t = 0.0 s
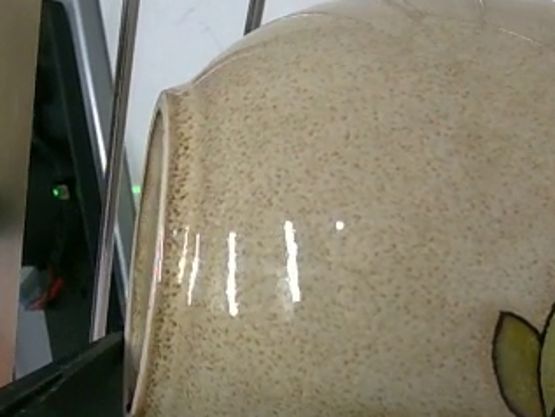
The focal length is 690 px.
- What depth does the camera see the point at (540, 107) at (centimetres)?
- 8.9 cm
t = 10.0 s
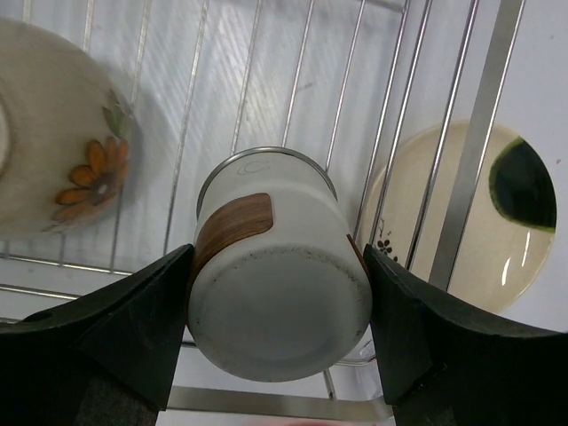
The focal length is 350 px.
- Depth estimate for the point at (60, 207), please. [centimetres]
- 16.7 cm
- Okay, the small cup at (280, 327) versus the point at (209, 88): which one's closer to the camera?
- the small cup at (280, 327)
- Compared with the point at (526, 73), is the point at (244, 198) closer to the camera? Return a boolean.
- true
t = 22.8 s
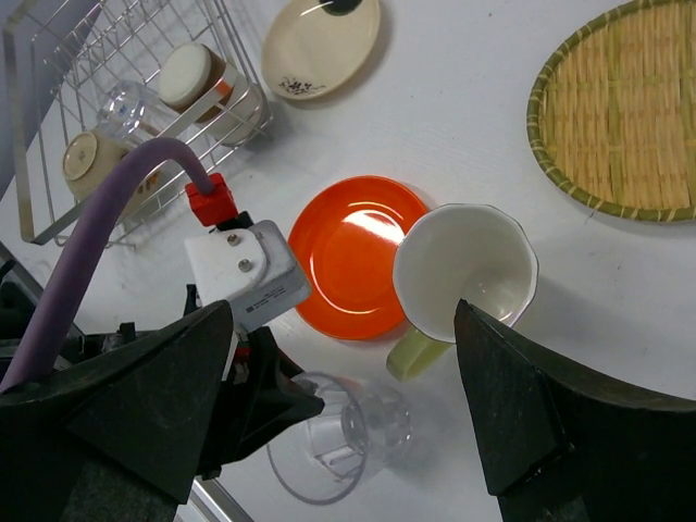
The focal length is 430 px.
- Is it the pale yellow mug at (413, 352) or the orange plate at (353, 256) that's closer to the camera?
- the pale yellow mug
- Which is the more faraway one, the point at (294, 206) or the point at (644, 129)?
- the point at (294, 206)
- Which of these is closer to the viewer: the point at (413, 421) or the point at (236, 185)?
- the point at (413, 421)
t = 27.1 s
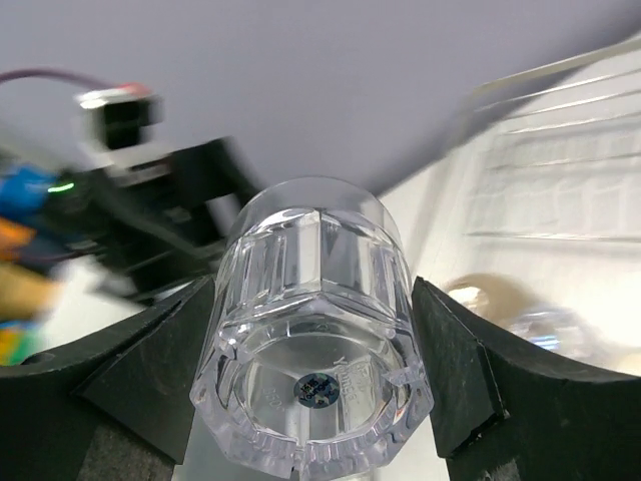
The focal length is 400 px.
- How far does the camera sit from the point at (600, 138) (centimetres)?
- 49.8 cm
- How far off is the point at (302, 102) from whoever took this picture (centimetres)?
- 64.8 cm
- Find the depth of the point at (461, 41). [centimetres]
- 58.0 cm
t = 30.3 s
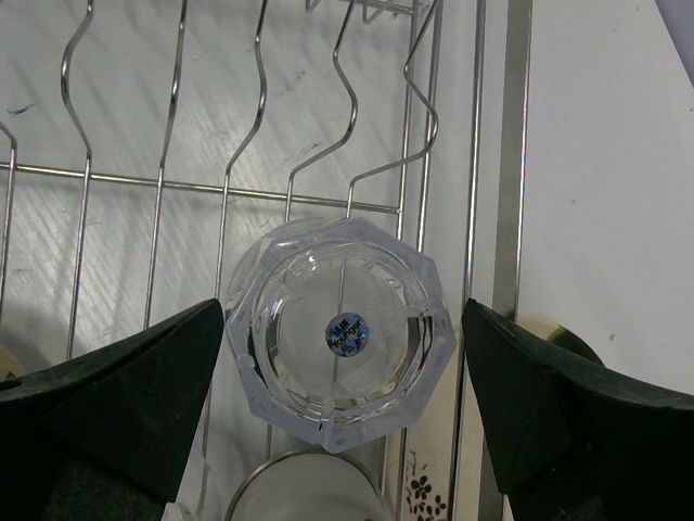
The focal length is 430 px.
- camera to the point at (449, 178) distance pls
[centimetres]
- 25.4 cm
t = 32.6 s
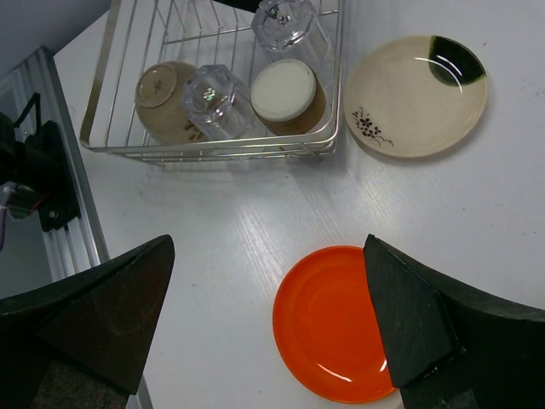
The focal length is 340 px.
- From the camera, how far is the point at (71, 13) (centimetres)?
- 63.4 cm
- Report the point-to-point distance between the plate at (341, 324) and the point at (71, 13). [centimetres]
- 73.3 cm
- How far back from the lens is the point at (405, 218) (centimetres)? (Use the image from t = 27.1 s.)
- 68.0 cm
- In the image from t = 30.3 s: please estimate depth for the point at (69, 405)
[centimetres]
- 7.2 cm
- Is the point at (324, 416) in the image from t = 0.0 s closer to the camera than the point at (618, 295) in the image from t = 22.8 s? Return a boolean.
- true
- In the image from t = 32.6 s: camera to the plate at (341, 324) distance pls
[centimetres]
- 34.6 cm
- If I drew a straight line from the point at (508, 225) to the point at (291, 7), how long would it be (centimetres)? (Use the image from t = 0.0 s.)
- 17.3 cm
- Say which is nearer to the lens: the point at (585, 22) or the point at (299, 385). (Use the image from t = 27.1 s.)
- the point at (299, 385)
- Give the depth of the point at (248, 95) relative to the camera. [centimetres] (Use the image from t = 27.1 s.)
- 63.4 cm
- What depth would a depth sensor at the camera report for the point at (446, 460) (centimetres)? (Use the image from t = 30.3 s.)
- 24.4 cm
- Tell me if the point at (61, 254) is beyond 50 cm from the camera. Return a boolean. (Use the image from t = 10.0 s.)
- false
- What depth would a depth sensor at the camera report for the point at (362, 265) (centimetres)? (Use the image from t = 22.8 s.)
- 39.0 cm
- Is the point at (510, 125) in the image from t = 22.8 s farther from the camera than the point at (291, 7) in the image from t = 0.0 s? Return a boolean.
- true
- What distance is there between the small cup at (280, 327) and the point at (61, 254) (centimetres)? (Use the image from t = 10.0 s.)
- 18.9 cm
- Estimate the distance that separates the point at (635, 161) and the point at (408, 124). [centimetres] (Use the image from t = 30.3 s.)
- 16.2 cm
